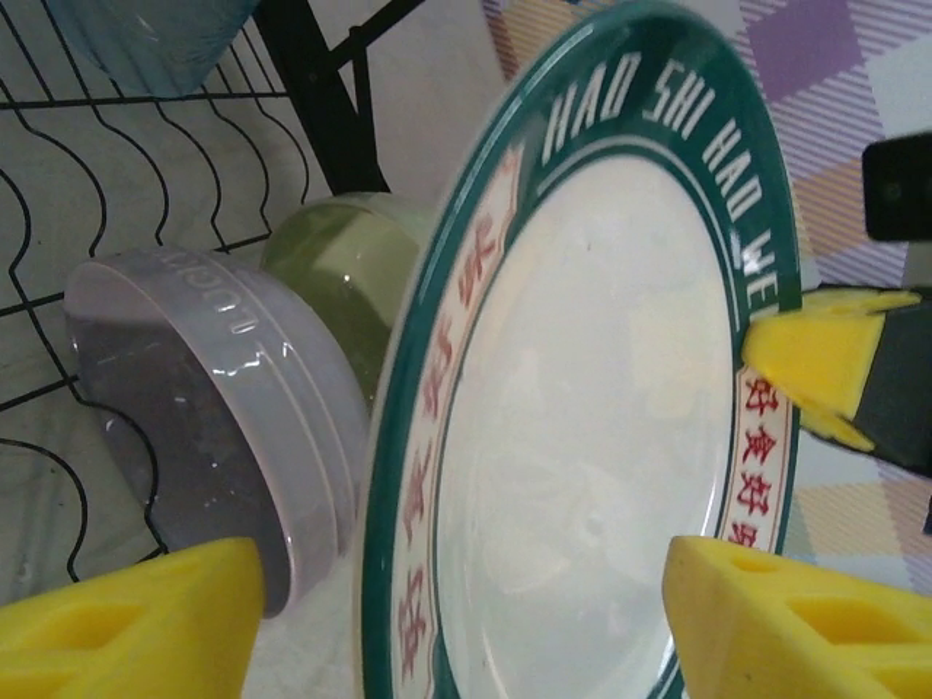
> Estimate the distance from the camera to the black bar located at (x=286, y=22).
0.355 meters
> Is the plate located at (x=574, y=415) to the gripper's left or to its right?
right
> do i go right to grab the black bar located at (x=286, y=22)?
nope
> From the camera, how far is the plate located at (x=574, y=415)?
0.141 meters
